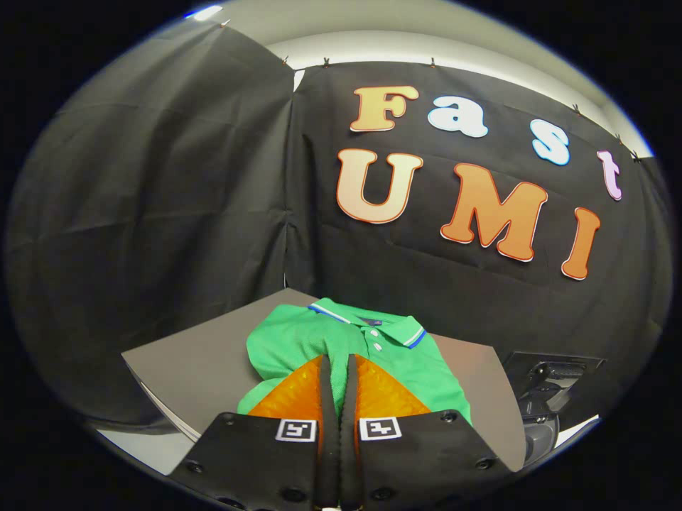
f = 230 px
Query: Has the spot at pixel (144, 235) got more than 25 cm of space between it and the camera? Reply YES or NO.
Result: YES
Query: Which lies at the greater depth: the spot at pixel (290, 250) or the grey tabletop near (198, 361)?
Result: the spot at pixel (290, 250)
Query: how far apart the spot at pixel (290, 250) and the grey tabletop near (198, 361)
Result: around 88.6 cm
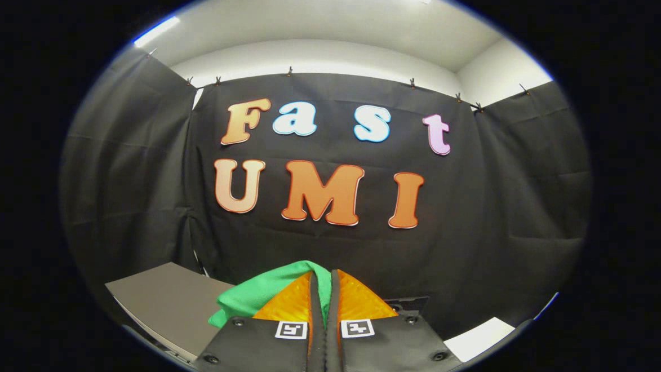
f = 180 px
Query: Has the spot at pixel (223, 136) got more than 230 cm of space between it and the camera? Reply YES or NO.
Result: NO
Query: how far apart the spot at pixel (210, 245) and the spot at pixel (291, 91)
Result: around 125.5 cm
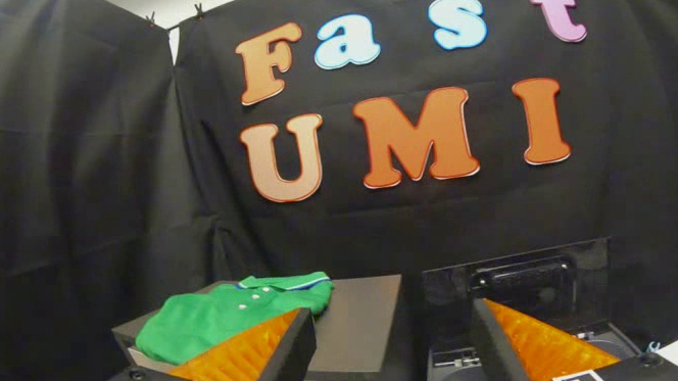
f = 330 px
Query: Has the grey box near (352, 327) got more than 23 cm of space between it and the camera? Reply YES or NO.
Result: YES
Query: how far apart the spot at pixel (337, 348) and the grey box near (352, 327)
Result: around 6.1 cm
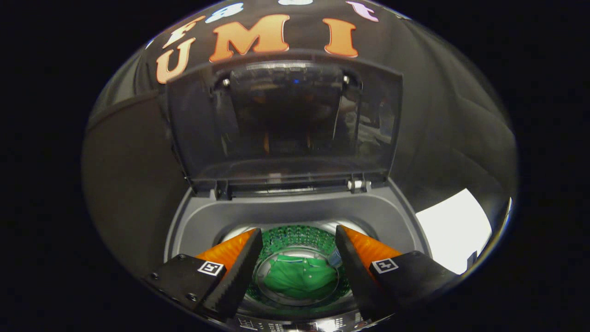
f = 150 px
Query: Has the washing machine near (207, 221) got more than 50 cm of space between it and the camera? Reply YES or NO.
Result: NO
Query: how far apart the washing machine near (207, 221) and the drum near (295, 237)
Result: around 16.2 cm
